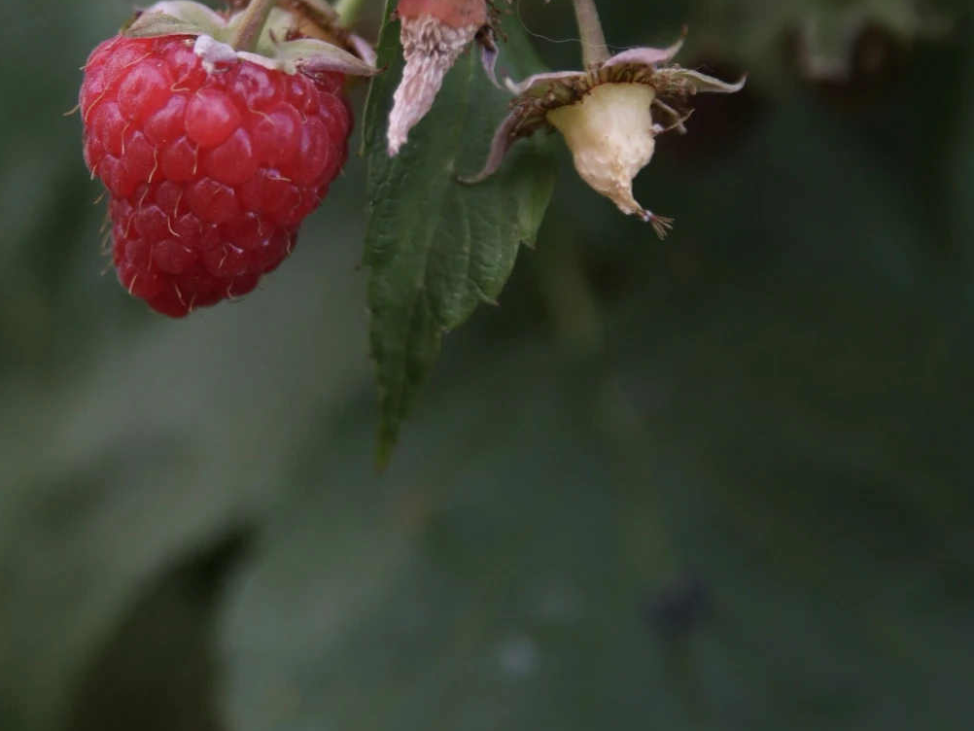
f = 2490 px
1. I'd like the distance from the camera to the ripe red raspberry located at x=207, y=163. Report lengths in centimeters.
That's 16.3 centimeters.
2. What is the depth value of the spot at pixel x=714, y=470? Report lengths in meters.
0.246 meters from the camera.
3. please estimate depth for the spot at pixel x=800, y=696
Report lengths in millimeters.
Close to 232 millimeters.
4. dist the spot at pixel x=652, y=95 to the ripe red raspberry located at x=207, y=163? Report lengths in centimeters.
2.9 centimeters
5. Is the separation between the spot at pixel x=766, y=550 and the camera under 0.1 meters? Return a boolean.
false
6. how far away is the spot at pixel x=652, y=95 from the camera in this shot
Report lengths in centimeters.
It's about 15.7 centimeters away.
